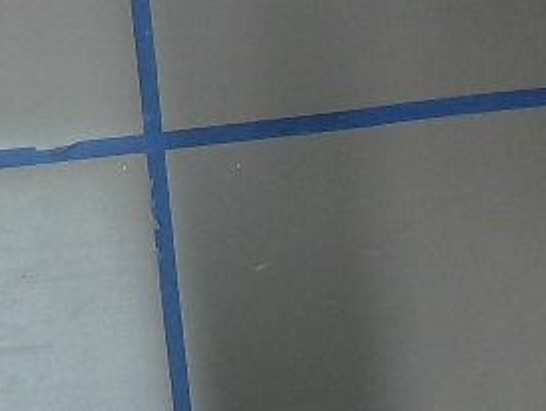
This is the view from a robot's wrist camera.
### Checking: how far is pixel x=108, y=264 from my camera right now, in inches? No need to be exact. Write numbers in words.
twenty inches

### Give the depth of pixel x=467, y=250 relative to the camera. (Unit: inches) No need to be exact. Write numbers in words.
twenty-one inches

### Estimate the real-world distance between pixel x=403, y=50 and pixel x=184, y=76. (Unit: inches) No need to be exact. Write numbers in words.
five inches

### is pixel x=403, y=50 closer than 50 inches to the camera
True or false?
true

